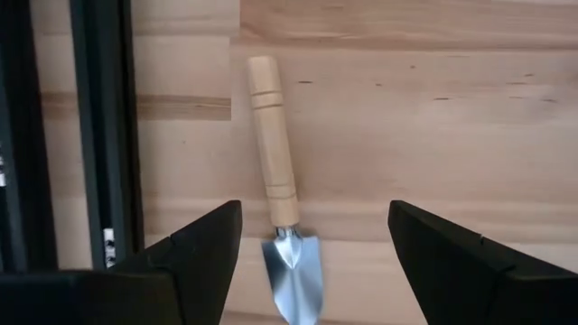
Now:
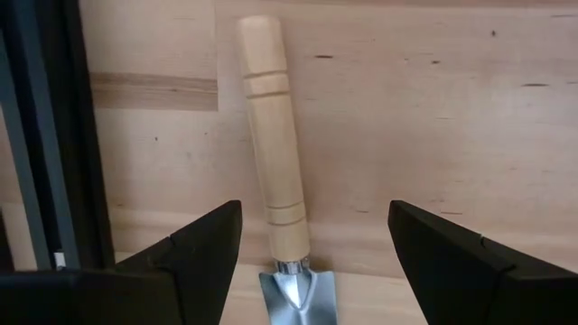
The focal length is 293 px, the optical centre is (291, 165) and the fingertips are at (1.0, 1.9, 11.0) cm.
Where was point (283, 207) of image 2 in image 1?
[280, 185]
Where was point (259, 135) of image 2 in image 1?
[262, 134]
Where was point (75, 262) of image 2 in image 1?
[121, 238]
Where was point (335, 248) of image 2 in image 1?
[319, 219]
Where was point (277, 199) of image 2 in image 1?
[275, 179]
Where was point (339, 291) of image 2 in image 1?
[323, 254]
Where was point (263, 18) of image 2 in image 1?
[265, 57]
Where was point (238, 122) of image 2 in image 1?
[246, 127]
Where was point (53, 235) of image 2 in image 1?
[106, 215]
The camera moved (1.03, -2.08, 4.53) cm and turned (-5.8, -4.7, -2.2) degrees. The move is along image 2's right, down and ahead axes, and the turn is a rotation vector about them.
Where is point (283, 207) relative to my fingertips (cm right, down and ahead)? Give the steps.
In image 1: (280, 185)
Lens distortion: small
Without the rotation = (280, 185) rotated by (5.8, 4.7, 2.2) degrees = (304, 155)
Parallax in y = 155 - 207 = -52 px
Pixels from centre = 155 - 165 = -10 px
Depth = (focal length * move down - pixels from centre * move ahead) / parallax = (293 * (-2.08) - (-10) * 4.53) / (-52) = (-609.44 - (-45.3)) / (-52) = -564.14 / (-52) = 10.8 cm
Right of the camera = (x - centre x) * depth / focal length = (283 - 291) * 10.8 / 293 = -0.3 cm
Down from the camera = (y - centre y) * depth / focal length = (207 - 165) * 10.8 / 293 = 1.5 cm
From the fingertips = (right, down, depth) - fingertips = (-0.3, 1.5, 10.8) - (1.0, 1.9, 11.0) = (-1.3, -0.4, -0.2) cm
Between the fingers? yes
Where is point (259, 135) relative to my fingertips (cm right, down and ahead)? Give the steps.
In image 1: (262, 134)
Lens distortion: small
Without the rotation = (262, 134) rotated by (5.8, 4.7, 2.2) degrees = (288, 103)
Parallax in y = 103 - 135 = -32 px
Pixels from centre = 103 - 165 = -62 px
Depth = (focal length * move down - pixels from centre * move ahead) / parallax = (293 * (-2.08) - (-62) * 4.53) / (-32) = (-609.44 - (-280.86)) / (-32) = -328.58 / (-32) = 10.3 cm
Right of the camera = (x - centre x) * depth / focal length = (259 - 291) * 10.3 / 293 = -1.1 cm
Down from the camera = (y - centre y) * depth / focal length = (135 - 165) * 10.3 / 293 = -1.1 cm
From the fingertips = (right, down, depth) - fingertips = (-1.1, -1.1, 10.3) - (1.0, 1.9, 11.0) = (-2.1, -3.0, -0.7) cm
Between the fingers? no
